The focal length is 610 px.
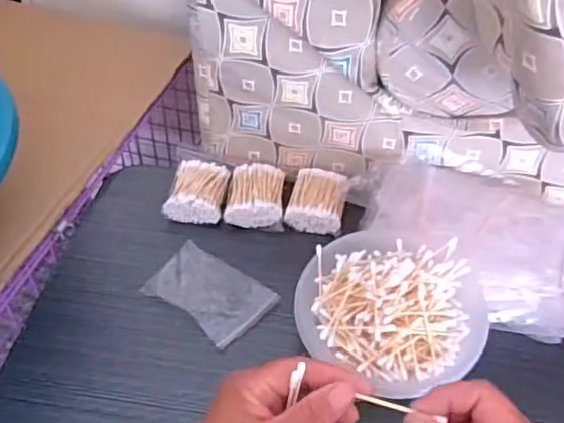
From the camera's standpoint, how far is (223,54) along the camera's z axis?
614 mm

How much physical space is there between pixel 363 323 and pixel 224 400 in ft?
0.661

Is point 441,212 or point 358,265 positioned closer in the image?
point 358,265

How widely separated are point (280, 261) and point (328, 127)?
0.506 ft

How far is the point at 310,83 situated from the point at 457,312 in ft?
0.882

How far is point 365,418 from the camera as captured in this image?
0.505m

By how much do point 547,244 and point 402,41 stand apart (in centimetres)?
25.4

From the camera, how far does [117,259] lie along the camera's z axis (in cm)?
64.6

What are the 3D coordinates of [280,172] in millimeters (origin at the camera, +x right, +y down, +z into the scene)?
(0, -45, 706)

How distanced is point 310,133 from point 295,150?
38 millimetres

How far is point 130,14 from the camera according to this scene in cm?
92.3

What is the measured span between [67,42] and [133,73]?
98 millimetres

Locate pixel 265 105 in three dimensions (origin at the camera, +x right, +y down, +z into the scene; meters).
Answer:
(-0.017, -0.115, 0.657)

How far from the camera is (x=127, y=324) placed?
1.927ft

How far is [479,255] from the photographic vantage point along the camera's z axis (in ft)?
1.951

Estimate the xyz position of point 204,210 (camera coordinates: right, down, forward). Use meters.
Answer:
(-0.082, -0.001, 0.668)

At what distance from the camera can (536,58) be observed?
0.413 m

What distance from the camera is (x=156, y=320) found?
23.27 inches

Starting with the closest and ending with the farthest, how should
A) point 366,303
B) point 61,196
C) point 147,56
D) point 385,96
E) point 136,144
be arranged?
1. point 366,303
2. point 385,96
3. point 61,196
4. point 136,144
5. point 147,56

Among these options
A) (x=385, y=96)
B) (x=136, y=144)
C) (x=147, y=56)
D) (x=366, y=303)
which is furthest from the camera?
(x=147, y=56)

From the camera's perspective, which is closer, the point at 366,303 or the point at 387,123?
the point at 366,303

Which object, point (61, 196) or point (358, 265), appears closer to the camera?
point (358, 265)

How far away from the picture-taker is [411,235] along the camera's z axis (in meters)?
0.604
